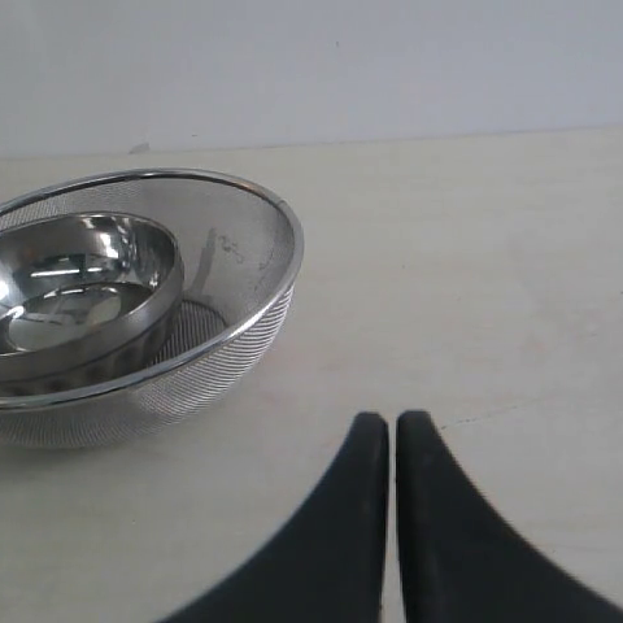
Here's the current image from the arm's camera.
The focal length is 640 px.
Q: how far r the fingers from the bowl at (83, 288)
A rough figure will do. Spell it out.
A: three hundred thirty-nine millimetres
